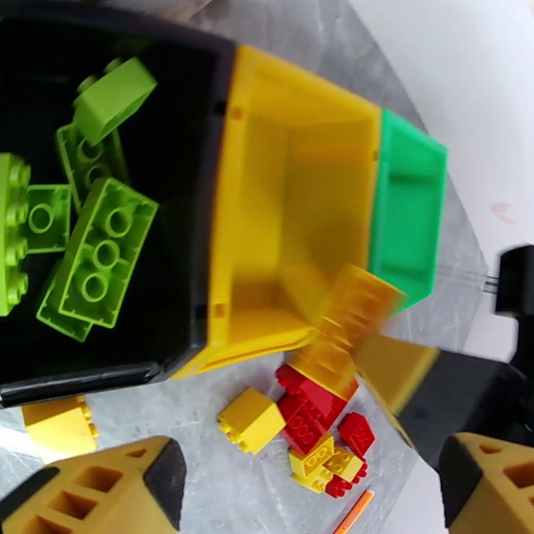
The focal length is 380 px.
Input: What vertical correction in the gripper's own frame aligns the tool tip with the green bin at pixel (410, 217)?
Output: down by 0.028 m
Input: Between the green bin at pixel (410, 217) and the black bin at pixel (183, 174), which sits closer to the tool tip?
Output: the black bin
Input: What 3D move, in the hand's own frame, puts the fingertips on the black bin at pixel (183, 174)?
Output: left by 0.060 m, then up by 0.053 m, then forward by 0.099 m
